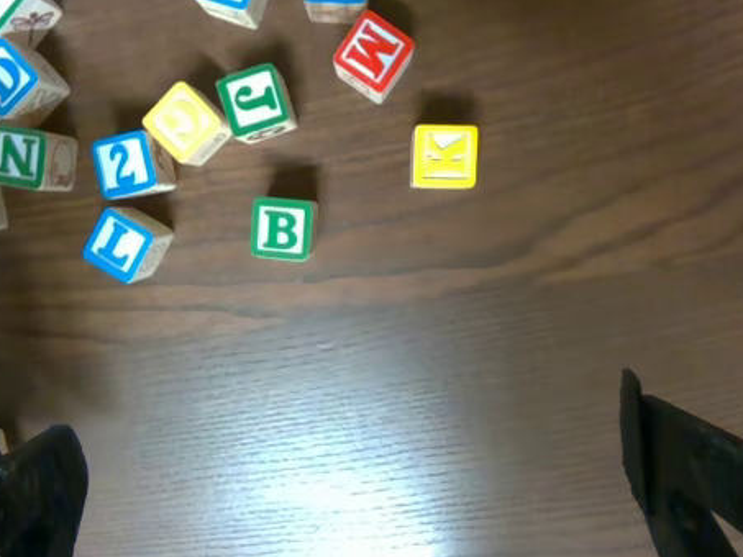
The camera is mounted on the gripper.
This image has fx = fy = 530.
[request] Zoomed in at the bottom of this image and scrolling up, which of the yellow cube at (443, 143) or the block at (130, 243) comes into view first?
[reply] the block
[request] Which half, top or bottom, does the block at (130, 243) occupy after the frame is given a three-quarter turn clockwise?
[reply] bottom
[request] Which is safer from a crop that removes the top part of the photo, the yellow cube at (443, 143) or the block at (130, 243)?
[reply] the block
